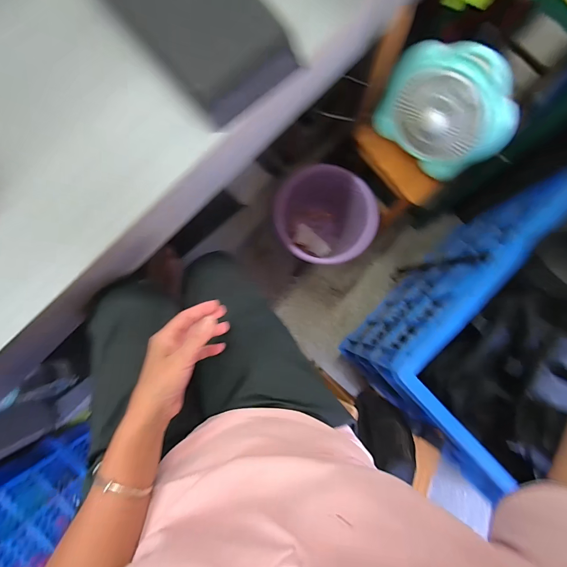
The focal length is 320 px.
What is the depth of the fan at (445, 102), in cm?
65.6
